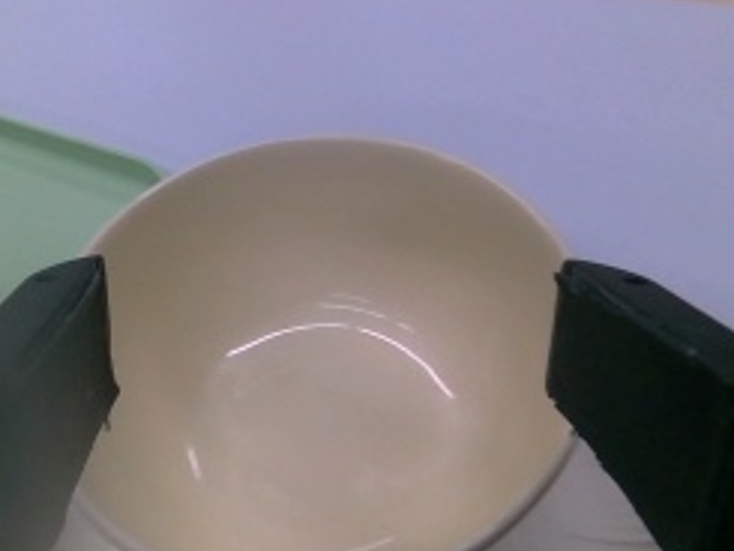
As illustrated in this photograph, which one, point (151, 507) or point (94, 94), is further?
point (94, 94)

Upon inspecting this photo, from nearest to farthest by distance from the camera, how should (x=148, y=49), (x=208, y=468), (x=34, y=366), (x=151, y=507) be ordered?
(x=34, y=366) < (x=151, y=507) < (x=208, y=468) < (x=148, y=49)

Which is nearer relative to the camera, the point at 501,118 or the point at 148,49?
the point at 501,118

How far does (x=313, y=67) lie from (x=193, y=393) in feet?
0.688

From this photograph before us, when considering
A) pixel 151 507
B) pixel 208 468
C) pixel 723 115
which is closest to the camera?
pixel 151 507

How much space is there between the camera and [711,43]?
33.9 centimetres

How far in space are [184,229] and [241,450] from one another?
0.065 metres

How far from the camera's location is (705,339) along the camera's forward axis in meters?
0.082

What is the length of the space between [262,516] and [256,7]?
12.08 inches

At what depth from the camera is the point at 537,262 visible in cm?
16.5

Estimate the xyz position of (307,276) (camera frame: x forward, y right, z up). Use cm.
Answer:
(19.8, -1.9, 0.0)

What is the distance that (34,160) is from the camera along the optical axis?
0.946 ft

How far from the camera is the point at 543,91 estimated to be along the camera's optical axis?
31.8 cm

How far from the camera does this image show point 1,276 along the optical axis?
24.5cm

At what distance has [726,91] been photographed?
1.032ft

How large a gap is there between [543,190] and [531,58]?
0.095 m

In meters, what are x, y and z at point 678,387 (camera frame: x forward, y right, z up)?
(0.081, 0.035, -0.013)

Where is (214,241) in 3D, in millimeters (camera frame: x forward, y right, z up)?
(184, -44, 10)

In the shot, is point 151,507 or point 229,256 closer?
point 151,507

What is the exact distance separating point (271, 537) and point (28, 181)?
8.03 inches

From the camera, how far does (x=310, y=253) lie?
195 millimetres

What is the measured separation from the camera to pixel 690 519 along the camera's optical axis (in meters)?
0.079
